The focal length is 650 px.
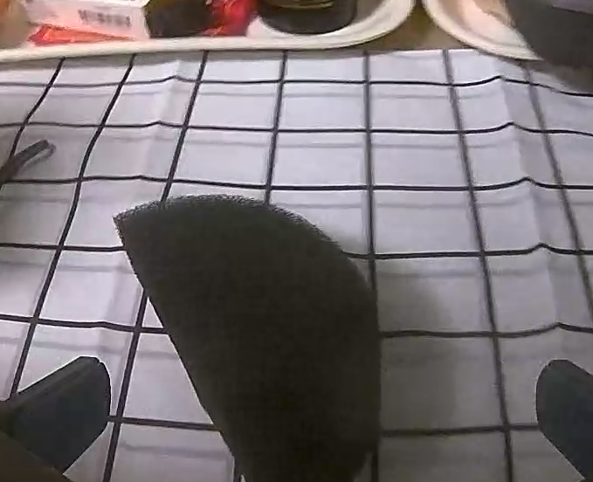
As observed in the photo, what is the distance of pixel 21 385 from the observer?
243 millimetres

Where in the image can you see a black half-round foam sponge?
(265, 352)

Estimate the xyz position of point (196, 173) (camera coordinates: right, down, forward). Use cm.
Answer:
(-4.8, -3.2, 31.1)

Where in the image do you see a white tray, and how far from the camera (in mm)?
(362, 20), 388 mm

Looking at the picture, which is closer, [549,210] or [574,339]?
[574,339]

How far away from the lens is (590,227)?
277mm

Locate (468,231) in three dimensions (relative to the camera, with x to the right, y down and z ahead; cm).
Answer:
(7.5, -0.4, 28.1)

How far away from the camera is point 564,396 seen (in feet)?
0.369

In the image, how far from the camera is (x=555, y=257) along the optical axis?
0.877 feet

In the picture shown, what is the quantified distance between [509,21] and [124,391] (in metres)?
0.289

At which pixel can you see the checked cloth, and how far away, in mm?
(511, 212), 285 mm

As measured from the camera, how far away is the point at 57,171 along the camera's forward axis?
318 mm

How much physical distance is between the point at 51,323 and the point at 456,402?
166 mm

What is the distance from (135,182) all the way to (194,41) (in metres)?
0.102

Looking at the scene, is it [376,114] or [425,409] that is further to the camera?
[376,114]

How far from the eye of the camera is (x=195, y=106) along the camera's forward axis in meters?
0.345

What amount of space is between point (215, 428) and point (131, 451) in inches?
1.27

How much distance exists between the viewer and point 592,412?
101 mm

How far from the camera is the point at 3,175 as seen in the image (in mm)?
317

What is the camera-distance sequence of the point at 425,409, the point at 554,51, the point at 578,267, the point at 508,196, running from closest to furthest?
the point at 425,409 → the point at 578,267 → the point at 508,196 → the point at 554,51
